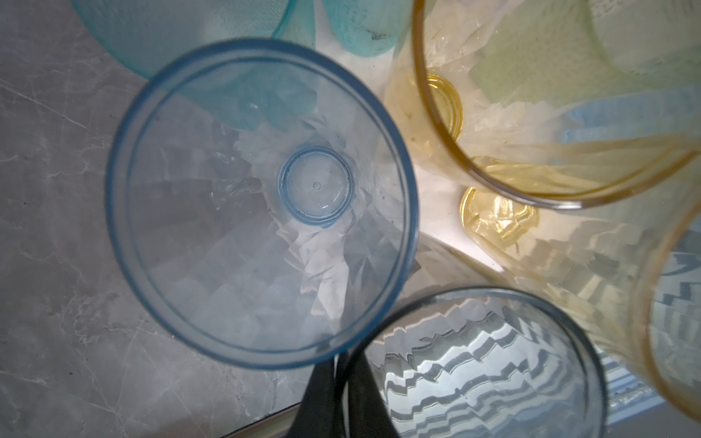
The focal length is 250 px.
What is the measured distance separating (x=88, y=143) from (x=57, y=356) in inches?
7.95

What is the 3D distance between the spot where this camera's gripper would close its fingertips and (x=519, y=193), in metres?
0.079

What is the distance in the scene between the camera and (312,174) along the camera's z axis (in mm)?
192

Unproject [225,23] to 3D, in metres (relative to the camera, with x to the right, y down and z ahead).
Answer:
(-0.038, -0.059, 0.081)

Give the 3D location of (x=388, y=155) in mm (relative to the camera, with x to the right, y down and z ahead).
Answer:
(12, -14, 63)

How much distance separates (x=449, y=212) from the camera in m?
0.204

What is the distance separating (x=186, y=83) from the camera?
0.061 meters

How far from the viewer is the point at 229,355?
0.073m

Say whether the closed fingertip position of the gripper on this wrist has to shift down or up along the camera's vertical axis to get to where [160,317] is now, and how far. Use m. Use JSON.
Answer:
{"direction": "up", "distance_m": 0.024}

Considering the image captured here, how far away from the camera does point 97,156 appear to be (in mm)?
206

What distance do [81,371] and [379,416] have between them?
0.339 m

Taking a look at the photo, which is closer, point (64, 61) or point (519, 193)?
point (519, 193)

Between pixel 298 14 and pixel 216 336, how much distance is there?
0.101 meters

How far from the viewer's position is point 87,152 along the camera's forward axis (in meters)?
0.206

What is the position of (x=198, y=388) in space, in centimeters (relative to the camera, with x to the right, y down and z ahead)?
(-14.2, 16.1, 24.3)

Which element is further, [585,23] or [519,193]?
[585,23]

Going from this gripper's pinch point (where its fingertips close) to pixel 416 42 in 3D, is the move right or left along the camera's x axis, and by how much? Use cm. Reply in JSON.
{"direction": "right", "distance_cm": 1.8}

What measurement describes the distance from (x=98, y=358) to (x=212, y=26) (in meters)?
0.317

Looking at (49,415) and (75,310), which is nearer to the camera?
(75,310)

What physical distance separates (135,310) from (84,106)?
6.67 inches

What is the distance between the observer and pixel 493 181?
6.3cm

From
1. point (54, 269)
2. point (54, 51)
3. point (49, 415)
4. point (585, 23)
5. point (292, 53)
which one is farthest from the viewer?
point (49, 415)

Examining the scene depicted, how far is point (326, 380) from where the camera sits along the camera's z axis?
0.073 meters

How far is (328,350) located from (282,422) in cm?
24.6

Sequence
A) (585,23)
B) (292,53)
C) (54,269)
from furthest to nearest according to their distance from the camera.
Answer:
(54,269)
(585,23)
(292,53)

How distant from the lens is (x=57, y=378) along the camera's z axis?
245 mm

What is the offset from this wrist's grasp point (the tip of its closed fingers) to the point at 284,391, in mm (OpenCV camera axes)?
(-55, 112, 148)
